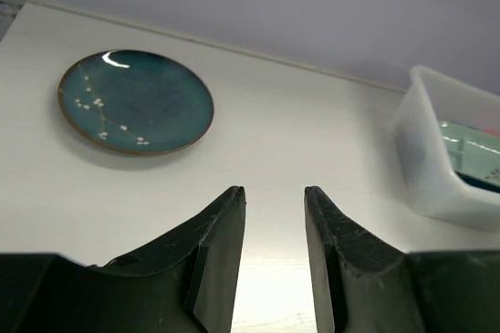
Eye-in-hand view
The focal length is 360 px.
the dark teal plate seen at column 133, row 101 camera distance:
53.1 centimetres
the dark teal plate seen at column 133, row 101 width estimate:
21.2 centimetres
